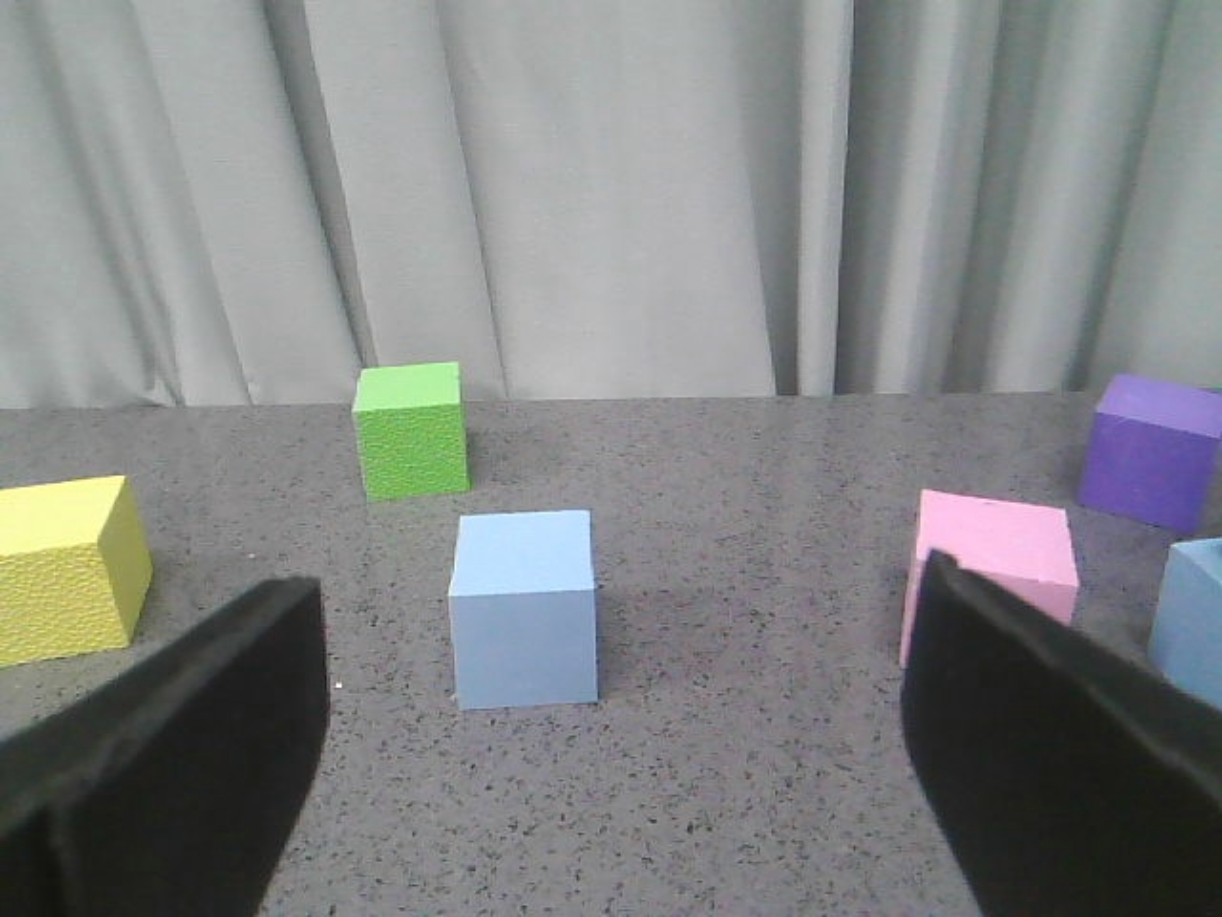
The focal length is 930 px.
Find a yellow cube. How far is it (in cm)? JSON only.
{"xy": [73, 549], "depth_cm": 42.0}
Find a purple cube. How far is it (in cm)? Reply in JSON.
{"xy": [1152, 453], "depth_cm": 50.3}
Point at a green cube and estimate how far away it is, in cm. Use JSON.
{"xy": [409, 405], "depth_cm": 53.6}
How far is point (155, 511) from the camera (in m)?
0.557
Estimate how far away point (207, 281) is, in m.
0.660
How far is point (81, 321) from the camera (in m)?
0.657
